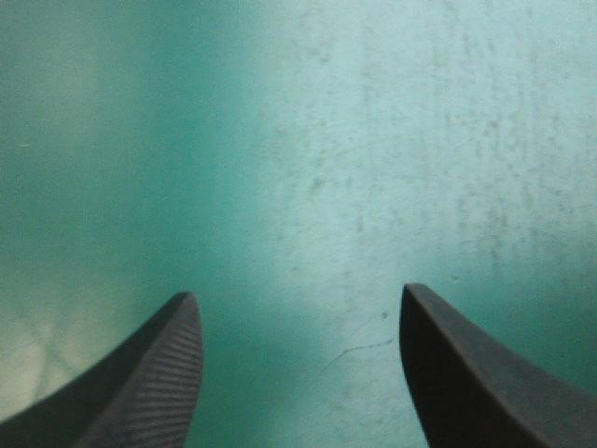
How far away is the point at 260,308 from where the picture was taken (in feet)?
0.813

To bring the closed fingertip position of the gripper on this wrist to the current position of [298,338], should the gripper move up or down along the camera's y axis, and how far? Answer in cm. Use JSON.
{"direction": "down", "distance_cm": 4.2}

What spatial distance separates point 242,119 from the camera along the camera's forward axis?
0.899 feet

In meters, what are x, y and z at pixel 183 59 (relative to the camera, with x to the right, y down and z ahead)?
(-0.068, -0.086, 0.282)

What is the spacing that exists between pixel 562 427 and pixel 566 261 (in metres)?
0.243

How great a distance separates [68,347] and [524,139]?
0.930 feet

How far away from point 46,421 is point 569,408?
74 mm

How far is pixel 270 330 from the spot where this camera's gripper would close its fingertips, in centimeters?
13.2

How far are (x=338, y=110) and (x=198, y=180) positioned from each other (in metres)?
0.093

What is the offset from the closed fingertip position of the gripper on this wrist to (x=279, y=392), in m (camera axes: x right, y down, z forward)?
(-0.010, 0.067, 0.118)

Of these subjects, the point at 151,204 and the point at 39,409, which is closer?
the point at 39,409

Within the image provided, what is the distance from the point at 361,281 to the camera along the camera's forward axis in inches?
10.09

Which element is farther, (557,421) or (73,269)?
(73,269)

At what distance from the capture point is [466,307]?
0.258m

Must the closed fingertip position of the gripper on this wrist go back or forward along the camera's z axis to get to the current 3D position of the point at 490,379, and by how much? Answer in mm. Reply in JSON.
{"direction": "back", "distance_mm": 46}

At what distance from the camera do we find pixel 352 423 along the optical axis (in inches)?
9.40

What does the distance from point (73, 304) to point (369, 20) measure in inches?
9.50

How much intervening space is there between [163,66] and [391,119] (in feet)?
0.463

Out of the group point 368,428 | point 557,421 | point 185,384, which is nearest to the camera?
point 557,421

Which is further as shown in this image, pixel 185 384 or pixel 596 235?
pixel 596 235

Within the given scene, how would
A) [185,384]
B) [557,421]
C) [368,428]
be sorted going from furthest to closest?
[368,428], [185,384], [557,421]

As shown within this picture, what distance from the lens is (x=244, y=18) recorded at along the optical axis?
29.1cm

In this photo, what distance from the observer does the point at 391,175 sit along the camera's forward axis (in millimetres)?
273

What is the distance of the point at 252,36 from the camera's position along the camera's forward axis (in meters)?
0.288

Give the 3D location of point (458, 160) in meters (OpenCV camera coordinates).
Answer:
(0.098, -0.024, 0.278)

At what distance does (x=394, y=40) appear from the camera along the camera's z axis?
0.293 metres

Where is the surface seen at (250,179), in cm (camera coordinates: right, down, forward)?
(-2.6, -1.2, 26.5)
